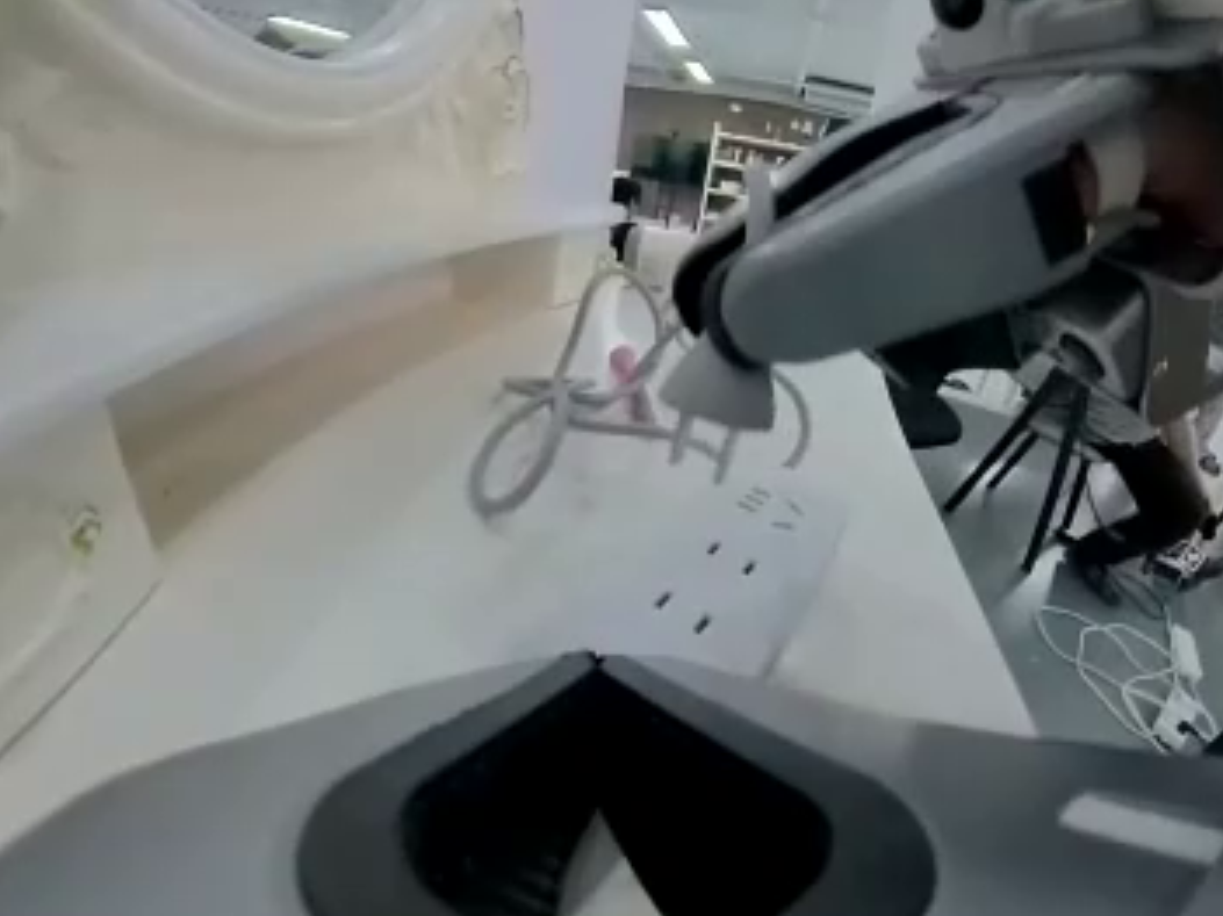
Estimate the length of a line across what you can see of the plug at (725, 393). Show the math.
Real size ≈ 2.5 cm
Edge pixels: (674, 368), (770, 416)
Apparent size = √((770 − 674)² + (416 − 368)²) = 107 px
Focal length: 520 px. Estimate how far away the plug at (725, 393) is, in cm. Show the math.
Depth = focal length × real size / apparent size = 520 × 2.5 / 107 = 12.1 cm
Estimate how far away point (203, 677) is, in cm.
12.7
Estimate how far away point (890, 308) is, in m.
0.10
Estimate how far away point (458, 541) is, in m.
0.20
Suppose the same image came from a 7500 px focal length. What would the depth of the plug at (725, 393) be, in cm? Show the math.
Depth = focal length × real size / apparent size = 7500 × 2.5 / 107 = 175.2 cm
